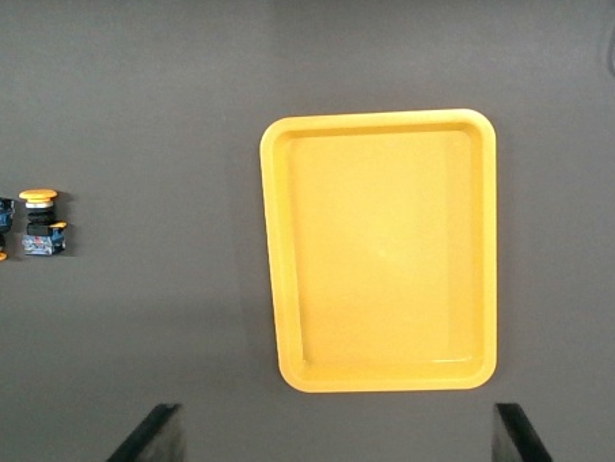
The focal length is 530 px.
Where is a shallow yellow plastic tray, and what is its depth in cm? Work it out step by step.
Location: (379, 200)
Opposite edges: (377, 114), (384, 389)
Apparent size = sqrt((384 - 377)^2 + (389 - 114)^2) = 275 px
True size: about 33.3 cm
Depth = focal length * true size / apparent size = 530 * 33.3 / 275 = 64.2 cm
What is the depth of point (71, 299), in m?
0.68
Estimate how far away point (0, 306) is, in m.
0.69
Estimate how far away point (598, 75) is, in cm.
59.0
